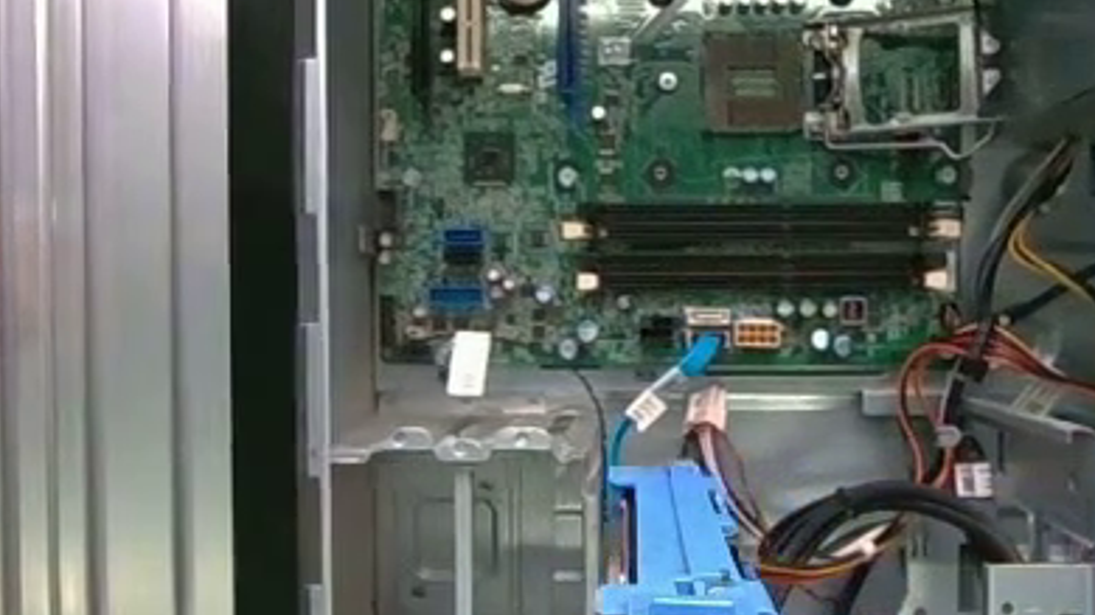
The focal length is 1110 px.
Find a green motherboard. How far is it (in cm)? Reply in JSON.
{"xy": [669, 54], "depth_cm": 46.2}
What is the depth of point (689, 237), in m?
0.460
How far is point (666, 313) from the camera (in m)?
0.461
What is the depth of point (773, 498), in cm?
47.5
